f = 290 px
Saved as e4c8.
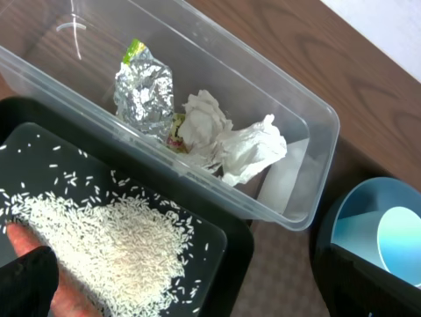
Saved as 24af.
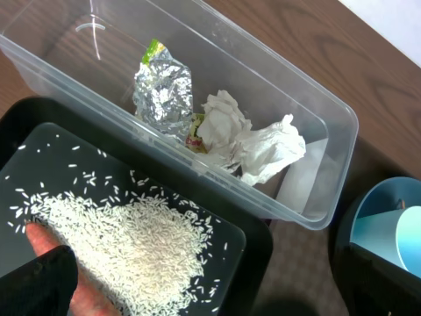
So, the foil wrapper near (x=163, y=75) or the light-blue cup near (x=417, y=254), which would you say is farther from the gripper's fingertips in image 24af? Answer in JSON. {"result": "light-blue cup"}
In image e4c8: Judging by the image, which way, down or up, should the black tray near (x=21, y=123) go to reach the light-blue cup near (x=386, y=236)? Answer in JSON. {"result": "down"}
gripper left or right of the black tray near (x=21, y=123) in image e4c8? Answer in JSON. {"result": "right"}
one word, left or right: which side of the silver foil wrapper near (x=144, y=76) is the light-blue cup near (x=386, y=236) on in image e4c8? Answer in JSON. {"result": "right"}
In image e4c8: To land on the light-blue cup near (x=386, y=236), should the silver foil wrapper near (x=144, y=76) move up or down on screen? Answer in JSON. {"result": "down"}
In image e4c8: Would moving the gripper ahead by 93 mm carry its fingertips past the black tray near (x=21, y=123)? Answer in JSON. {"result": false}
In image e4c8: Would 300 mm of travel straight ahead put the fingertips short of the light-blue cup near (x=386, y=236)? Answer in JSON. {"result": false}
